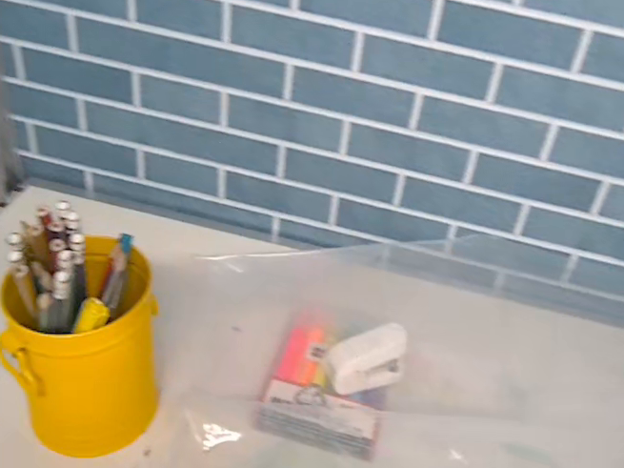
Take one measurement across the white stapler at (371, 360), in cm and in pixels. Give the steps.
Actual size: about 7.4 cm
Edges: (327, 375), (407, 348)
Size in pixels = sqrt((407 - 327)^2 + (375 - 348)^2) = 84 px
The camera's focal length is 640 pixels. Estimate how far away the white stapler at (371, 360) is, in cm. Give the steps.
Distance = focal length * actual size / size in pixels = 640 * 7.4 / 84 = 56.4 cm
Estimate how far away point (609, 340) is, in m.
0.61
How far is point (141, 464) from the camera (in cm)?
44.7
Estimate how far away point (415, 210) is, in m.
0.63
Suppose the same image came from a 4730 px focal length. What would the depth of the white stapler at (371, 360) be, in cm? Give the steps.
Distance = focal length * actual size / size in pixels = 4730 * 7.4 / 84 = 416.7 cm
